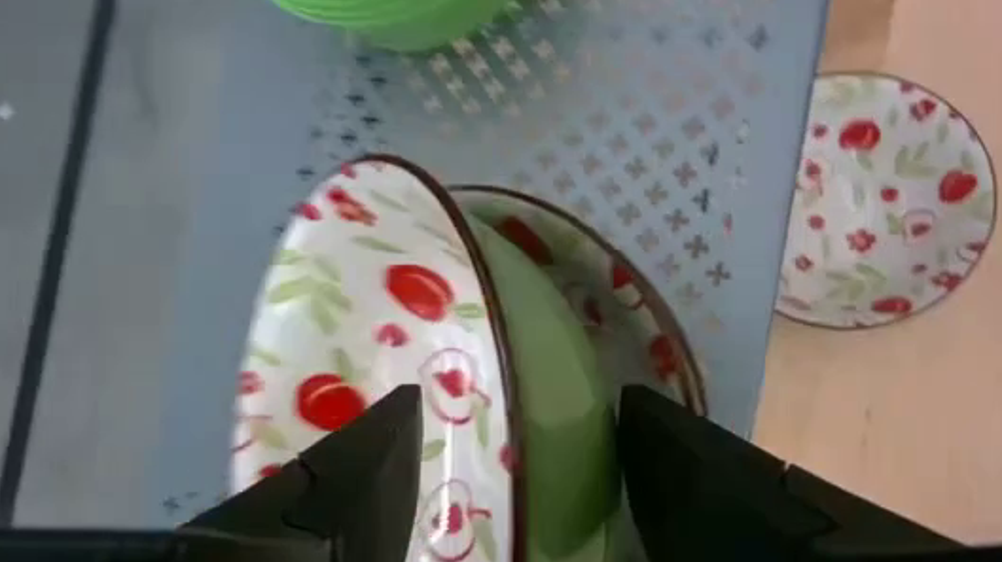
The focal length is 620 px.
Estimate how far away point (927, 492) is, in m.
0.312
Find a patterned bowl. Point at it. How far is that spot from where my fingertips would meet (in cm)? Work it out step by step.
Where the fingertips would meet: pixel (524, 417), depth ≈ 11.0 cm
Patterned bowl: pixel (893, 210), depth ≈ 31.2 cm
Ahead = object depth - fingertip depth = 31.2 - 11.0 = 20.2 cm
Right of the fingertips ≈ 20.9 cm
Down from the fingertips ≈ -7.0 cm
Distance = √(ahead² + right² + down²) = √(20.2² + 20.9² + (-7.0)²) = 29.9 cm
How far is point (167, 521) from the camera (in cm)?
24.5
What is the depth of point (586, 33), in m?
0.220
